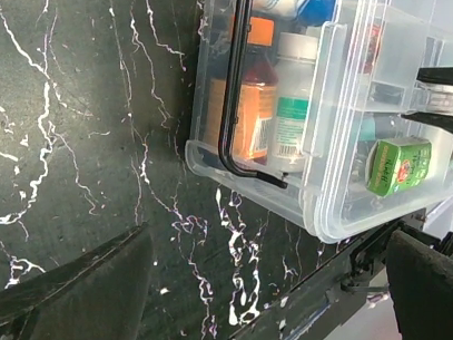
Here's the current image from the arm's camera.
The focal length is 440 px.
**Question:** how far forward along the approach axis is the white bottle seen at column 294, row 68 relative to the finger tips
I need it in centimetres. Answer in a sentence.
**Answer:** Counting only the direction the gripper points, the white bottle seen at column 294, row 68 is ahead of the jaw tips by 16.2 cm.

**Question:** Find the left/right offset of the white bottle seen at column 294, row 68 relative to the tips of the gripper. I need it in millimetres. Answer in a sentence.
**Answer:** The lateral shift required before the jaws line up with the white bottle seen at column 294, row 68 is 15 mm to the right.

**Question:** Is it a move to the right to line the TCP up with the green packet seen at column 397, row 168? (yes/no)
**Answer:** yes

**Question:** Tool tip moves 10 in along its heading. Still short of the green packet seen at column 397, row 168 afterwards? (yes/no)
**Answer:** no

